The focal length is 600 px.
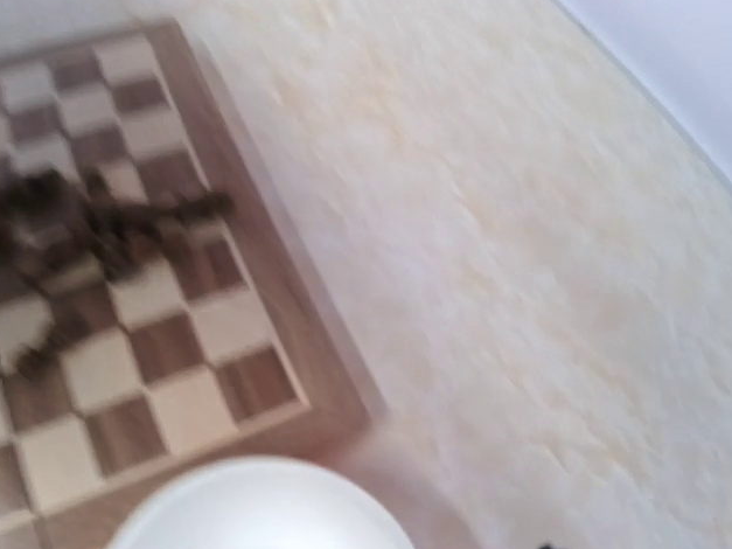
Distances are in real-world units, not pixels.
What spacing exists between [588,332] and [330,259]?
0.15 m

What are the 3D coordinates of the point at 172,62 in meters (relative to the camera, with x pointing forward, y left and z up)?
(0.335, 0.116, 0.127)

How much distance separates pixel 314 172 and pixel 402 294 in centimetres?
9.1

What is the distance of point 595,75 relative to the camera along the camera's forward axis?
44.9 cm

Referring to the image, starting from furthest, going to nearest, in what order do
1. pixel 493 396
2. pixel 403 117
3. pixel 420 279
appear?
1. pixel 403 117
2. pixel 420 279
3. pixel 493 396

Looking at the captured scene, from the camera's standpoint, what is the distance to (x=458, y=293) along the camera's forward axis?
0.33 metres

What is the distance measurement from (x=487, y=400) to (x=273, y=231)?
0.14 metres

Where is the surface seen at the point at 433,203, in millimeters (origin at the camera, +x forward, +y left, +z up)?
(352, -40, 42)

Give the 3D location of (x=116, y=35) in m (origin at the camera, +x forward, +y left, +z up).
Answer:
(0.338, 0.155, 0.148)

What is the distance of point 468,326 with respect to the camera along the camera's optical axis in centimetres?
31.7

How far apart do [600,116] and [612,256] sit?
12.7 centimetres

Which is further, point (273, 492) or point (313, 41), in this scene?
point (313, 41)

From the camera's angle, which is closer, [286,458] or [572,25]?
[286,458]

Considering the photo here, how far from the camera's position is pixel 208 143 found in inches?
12.23

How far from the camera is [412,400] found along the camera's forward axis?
29.0cm

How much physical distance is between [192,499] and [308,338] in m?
0.09

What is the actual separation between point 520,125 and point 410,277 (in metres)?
0.15

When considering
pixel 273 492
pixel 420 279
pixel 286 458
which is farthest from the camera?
pixel 420 279

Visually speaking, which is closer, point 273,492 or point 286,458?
point 273,492

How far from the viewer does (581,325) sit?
332 millimetres

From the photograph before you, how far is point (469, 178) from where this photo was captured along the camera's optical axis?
0.37 m

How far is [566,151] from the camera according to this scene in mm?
398

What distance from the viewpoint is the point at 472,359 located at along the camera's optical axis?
1.010 feet
